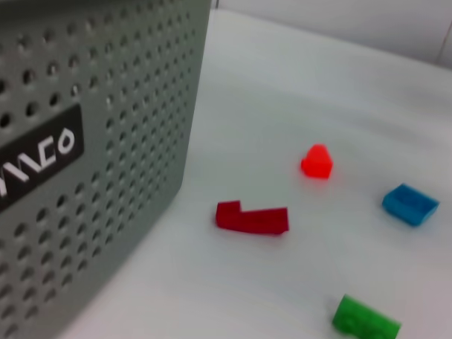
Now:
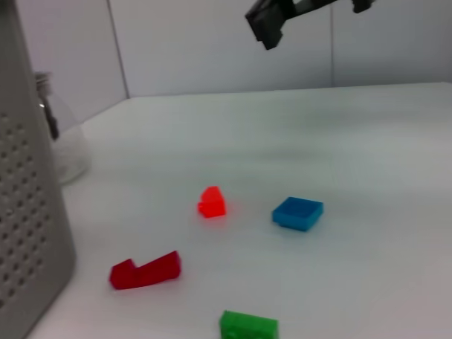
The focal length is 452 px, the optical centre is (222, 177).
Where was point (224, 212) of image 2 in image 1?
[327, 177]
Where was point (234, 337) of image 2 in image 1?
[351, 325]
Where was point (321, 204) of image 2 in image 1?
[438, 203]
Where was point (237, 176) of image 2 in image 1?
[338, 139]
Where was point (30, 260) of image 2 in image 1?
[159, 179]
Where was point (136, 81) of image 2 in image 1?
out of view
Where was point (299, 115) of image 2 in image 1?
[404, 88]
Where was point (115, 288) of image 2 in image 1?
[217, 226]
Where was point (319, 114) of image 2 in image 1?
[425, 93]
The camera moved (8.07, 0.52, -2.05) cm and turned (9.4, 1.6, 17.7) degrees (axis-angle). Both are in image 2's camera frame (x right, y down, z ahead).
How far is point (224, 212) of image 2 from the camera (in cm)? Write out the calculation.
Same point in image 1: (327, 177)
Lens distortion: small
Corrected for the turn = (327, 177) rotated by (-9.4, -1.6, -17.7) degrees = (321, 220)
Parallax in x = 321 − 224 = 97 px
Pixels from centre = 321 − 222 = 99 px
Depth = (focal length × move right − pixels from centre × move ahead) ÷ parallax = (452 × 8.07 − 99 × (-2.05)) ÷ 97 = (3647.64 − (-202.95)) ÷ 97 = 3850.59 ÷ 97 = 39.7 cm
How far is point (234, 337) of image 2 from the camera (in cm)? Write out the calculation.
Same point in image 1: (351, 325)
Lens distortion: small
Corrected for the turn = (351, 325) rotated by (-9.4, -1.6, -17.7) degrees = (398, 361)
Parallax in x = 398 − 234 = 164 px
Pixels from centre = 398 − 222 = 176 px
Depth = (focal length × move right − pixels from centre × move ahead) ÷ parallax = (452 × 8.07 − 176 × (-2.05)) ÷ 164 = (3647.64 − (-360.8)) ÷ 164 = 4008.44 ÷ 164 = 24.4 cm
